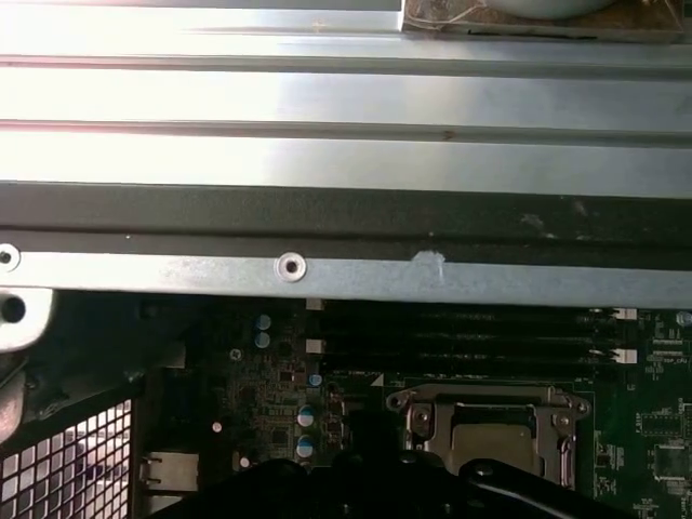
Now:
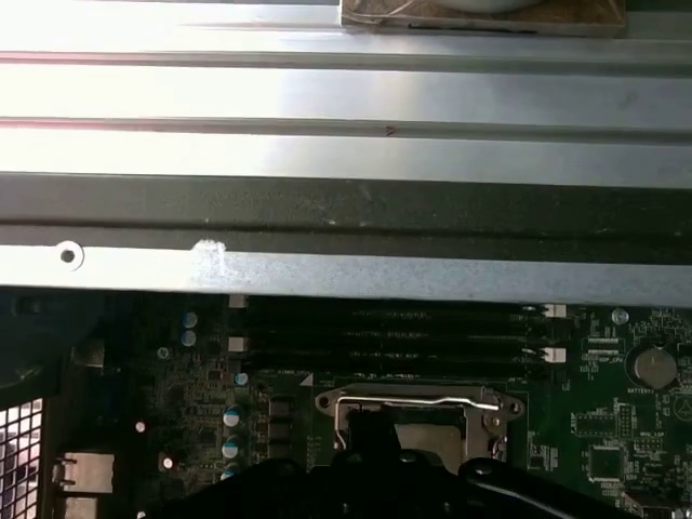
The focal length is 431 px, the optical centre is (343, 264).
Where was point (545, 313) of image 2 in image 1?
[614, 315]
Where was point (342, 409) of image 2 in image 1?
[414, 409]
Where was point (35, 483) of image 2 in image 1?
[126, 482]
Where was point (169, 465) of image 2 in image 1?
[246, 464]
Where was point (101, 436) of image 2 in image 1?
[179, 436]
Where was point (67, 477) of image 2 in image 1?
[153, 476]
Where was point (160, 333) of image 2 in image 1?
[232, 335]
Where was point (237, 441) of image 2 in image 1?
[310, 441]
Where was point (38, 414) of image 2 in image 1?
[128, 415]
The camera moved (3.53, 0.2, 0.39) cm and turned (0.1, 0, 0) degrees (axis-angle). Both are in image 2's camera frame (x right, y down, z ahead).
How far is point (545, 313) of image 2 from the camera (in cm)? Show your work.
Match in image 1: (614, 315)
Lens distortion: small
With the camera's turn undone = (614, 315) rotated by (-0.1, 0, 0) degrees = (614, 316)
Shift in x = 614 − 545 = 69 px
Pixels from centre = 614 − 343 = 271 px
Depth = (focal length × move right − pixels from centre × move ahead) / shift = (431 × 3.53 − 271 × 0.39) / 69 = (1521.43 − 105.69) / 69 = 1415.74 / 69 = 20.5 cm
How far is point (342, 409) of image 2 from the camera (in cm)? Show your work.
Match in image 1: (414, 409)
Lens distortion: small
With the camera's turn undone = (414, 409) rotated by (-0.1, 0, 0) degrees = (414, 410)
Shift in x = 414 − 342 = 72 px
Pixels from centre = 414 − 343 = 71 px
Depth = (focal length × move right − pixels from centre × move ahead) / shift = (431 × 3.53 − 71 × 0.39) / 72 = (1521.43 − 27.69) / 72 = 1493.74 / 72 = 20.7 cm
